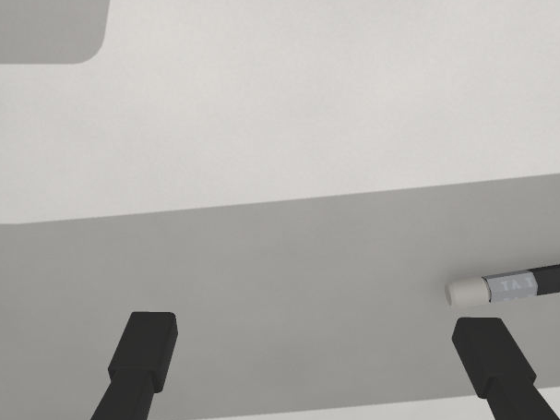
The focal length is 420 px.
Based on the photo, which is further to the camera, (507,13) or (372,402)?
(372,402)

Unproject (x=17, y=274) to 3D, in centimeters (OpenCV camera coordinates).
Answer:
(-8.5, 2.1, 13.4)

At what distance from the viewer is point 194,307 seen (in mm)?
143

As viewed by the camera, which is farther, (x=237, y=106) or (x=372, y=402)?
(x=372, y=402)

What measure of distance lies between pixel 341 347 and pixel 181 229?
0.074 metres

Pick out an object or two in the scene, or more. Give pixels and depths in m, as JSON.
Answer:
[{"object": "pencil", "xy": [556, 278], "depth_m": 0.128}]

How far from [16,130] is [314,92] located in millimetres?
78

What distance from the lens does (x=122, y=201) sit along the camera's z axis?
4.74 inches

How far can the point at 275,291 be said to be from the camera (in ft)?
0.457

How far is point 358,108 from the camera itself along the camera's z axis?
10.6 centimetres

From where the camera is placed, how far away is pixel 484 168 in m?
0.116

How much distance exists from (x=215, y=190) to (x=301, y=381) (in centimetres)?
9.0

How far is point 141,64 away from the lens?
0.328 ft

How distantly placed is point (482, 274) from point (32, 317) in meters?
0.152

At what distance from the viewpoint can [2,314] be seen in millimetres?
144

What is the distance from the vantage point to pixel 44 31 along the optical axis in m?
0.096

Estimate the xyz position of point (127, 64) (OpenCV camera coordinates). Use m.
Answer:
(-0.036, -0.035, 0.100)
